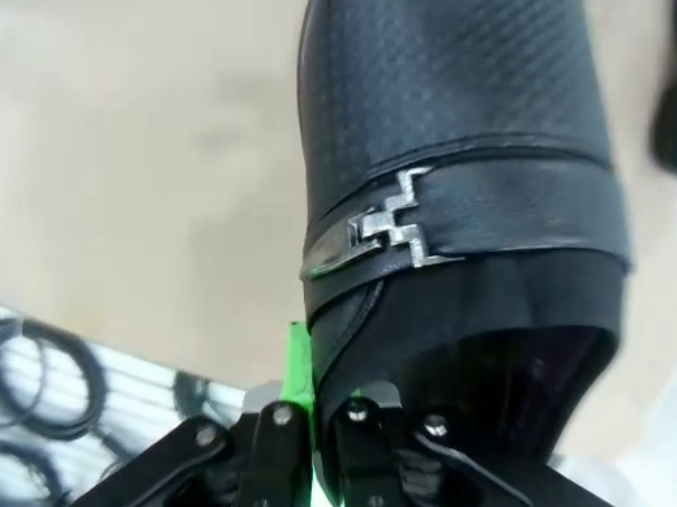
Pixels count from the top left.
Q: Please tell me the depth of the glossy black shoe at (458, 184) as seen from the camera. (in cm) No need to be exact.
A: 10 cm
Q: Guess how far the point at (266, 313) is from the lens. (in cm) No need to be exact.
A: 35 cm
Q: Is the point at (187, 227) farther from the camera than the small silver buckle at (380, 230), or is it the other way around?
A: The point at (187, 227)
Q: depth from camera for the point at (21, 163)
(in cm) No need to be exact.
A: 30 cm
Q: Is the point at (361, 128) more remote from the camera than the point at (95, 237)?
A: No
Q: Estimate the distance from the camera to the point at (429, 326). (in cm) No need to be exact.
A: 10 cm
